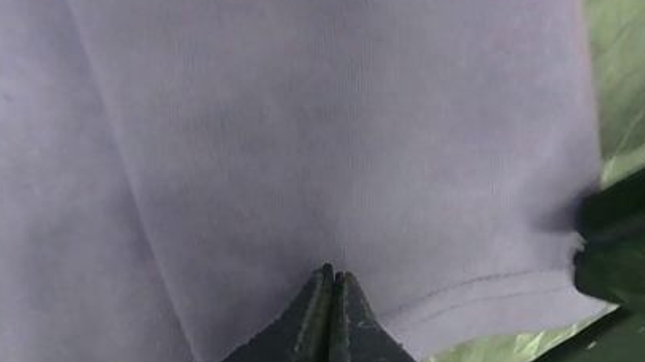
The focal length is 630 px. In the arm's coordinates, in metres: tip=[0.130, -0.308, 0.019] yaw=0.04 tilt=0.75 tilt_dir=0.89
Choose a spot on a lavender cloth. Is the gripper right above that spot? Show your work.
Lavender cloth: pixel (174, 67)
Spot straight below the gripper: (325, 279)
Gap right in the picture: about -0.032 m
Gap up in the picture: about 0.052 m
Picture right, in the arm's axes = (cos(yaw), sin(yaw)) = (cos(0.04), sin(0.04)) = (0.999, 0.040)
Picture up, in the arm's axes = (-sin(yaw), cos(yaw)) = (-0.040, 0.999)
Move = gap right * picture right + gap up * picture up = -0.032 * (0.999, 0.040) + 0.052 * (-0.040, 0.999) = (-0.034, 0.051) m
New position = tip + move = (0.130, -0.308) + (-0.034, 0.051) = (0.096, -0.257) m
Length of the move = sqrt((-0.034)^2 + 0.051^2) = 0.061 m
Lined up (within 0.02 m)? 0.061 >= 0.02, so no
